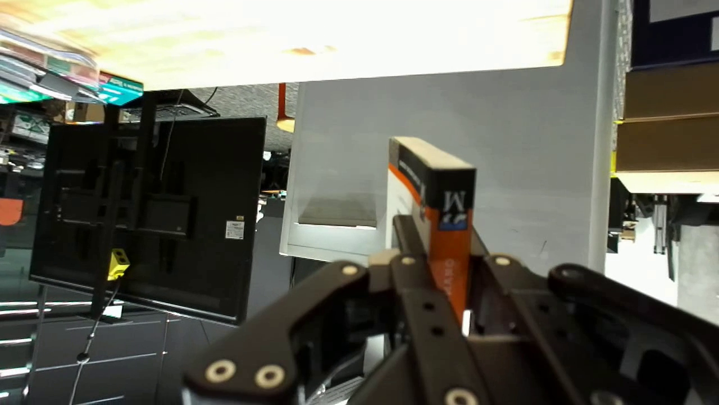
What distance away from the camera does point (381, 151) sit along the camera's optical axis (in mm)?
1485

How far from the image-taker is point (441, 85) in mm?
1421

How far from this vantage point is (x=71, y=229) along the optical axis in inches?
78.89

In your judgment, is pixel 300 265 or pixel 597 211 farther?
pixel 300 265

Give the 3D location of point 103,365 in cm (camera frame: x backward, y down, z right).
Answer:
(-524.6, 206.8, -325.7)

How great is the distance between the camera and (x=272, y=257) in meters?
6.154

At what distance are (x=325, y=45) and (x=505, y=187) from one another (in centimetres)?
85.8

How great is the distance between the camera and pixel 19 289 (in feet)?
15.067

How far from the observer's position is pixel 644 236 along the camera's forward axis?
531.6cm

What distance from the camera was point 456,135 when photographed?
1355 mm

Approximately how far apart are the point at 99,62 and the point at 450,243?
0.814 metres

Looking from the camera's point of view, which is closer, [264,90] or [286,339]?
[286,339]

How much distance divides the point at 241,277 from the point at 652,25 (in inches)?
57.22

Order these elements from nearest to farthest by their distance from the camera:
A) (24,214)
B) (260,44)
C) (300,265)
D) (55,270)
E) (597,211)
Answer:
(260,44) < (597,211) < (55,270) < (24,214) < (300,265)

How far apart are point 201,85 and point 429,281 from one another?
2.621 ft

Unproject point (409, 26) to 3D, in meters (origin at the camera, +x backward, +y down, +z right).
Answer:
(-0.496, -0.212, 0.060)

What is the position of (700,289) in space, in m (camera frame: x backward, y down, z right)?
(-4.798, 1.009, 3.960)

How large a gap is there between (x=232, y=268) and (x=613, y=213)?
4033 mm

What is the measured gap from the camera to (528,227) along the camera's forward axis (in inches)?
47.53

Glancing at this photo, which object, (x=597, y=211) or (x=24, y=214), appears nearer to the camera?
(x=597, y=211)

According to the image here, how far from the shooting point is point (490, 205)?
4.161ft

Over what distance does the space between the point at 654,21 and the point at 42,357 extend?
6.491 meters

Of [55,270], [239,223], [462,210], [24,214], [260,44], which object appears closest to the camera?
[462,210]
